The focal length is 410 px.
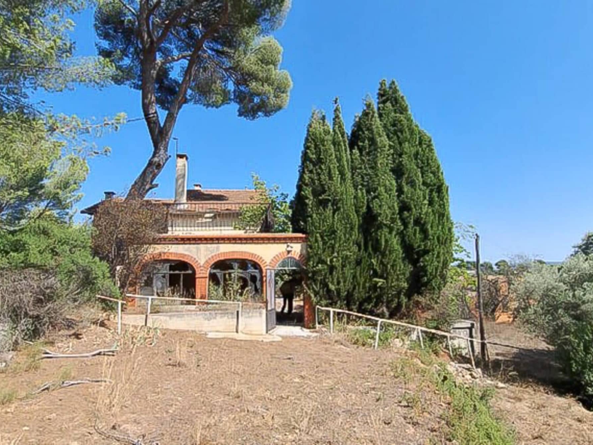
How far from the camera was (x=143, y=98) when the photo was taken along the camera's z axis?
17.7 meters

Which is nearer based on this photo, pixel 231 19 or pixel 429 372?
pixel 429 372

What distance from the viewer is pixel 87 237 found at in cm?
1069

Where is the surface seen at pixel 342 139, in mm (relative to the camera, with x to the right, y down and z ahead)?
(1825, -3299, 16522)

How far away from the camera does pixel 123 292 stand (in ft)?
44.6

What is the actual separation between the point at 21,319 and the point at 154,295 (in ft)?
21.4

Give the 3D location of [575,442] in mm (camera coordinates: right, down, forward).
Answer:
(5473, 4320, 8152)

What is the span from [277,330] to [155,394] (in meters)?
8.49

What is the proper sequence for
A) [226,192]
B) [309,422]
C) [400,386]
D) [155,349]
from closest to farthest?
[309,422], [400,386], [155,349], [226,192]

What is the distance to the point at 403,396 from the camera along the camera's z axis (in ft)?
22.1

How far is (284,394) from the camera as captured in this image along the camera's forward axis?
664 cm

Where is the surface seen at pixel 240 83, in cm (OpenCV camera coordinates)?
(-266, -660, 1969)

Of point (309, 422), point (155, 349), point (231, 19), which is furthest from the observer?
point (231, 19)

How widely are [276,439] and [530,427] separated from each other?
6.51 meters

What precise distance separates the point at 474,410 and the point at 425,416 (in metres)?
1.10

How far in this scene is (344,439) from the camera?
16.3 feet

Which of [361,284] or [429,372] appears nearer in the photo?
[429,372]

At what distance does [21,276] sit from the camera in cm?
868

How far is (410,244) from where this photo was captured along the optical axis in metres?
15.8

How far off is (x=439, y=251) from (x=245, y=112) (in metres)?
11.0

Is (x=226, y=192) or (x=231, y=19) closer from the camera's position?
(x=231, y=19)

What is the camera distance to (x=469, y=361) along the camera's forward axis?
47.3 ft

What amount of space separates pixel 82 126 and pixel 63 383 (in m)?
4.89
